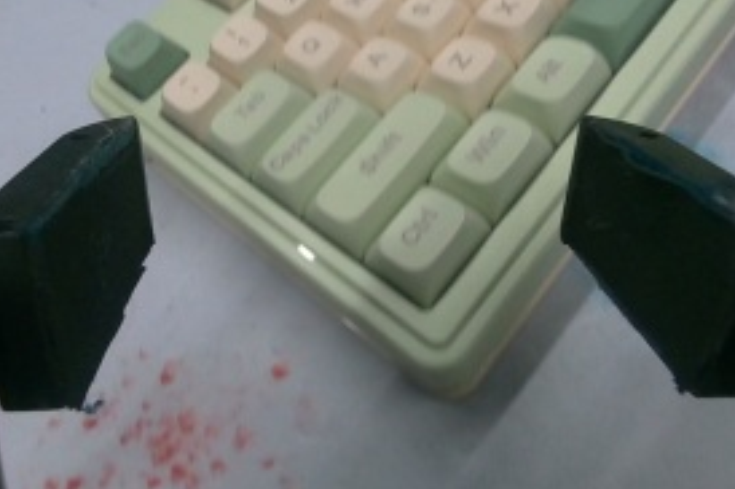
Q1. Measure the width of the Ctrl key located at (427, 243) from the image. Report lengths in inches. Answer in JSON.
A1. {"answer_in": 0.8}

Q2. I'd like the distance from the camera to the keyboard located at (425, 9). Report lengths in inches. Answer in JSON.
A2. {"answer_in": 5.8}

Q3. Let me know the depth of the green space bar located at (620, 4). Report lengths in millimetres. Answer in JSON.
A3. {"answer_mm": 132}

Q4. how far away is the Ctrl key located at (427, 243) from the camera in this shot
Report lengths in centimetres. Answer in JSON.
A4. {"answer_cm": 11.8}

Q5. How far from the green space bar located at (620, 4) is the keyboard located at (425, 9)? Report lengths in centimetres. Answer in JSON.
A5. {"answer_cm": 4.5}

